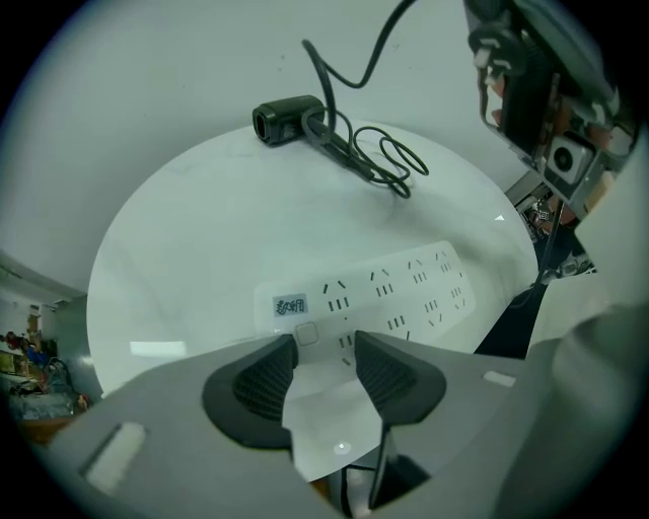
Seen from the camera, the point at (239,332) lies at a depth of 0.114 m.
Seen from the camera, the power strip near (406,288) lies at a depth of 0.131 m.
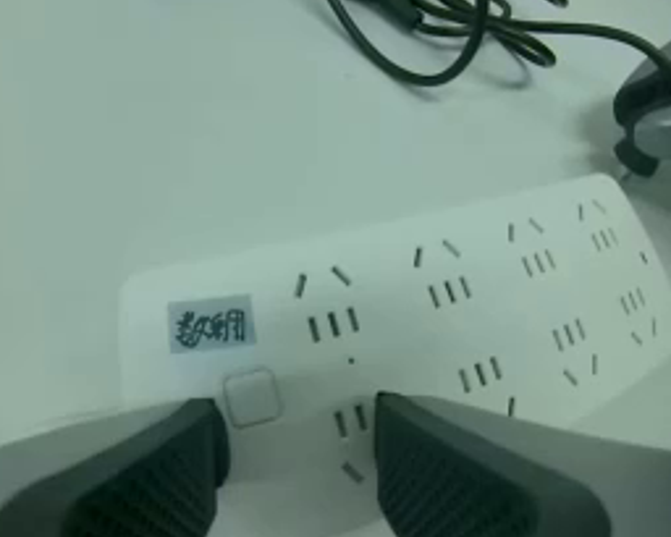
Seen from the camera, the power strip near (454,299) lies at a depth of 0.138 m.
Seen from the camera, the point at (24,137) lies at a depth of 0.141 m.
